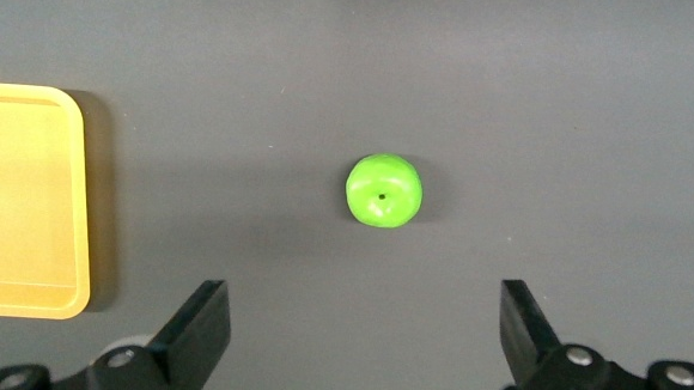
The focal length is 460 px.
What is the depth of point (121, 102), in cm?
51.4
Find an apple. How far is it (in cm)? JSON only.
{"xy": [384, 190], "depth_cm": 46.0}
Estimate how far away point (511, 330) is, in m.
0.134
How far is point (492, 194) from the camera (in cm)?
52.9
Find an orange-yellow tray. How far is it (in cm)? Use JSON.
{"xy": [43, 215], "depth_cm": 53.5}
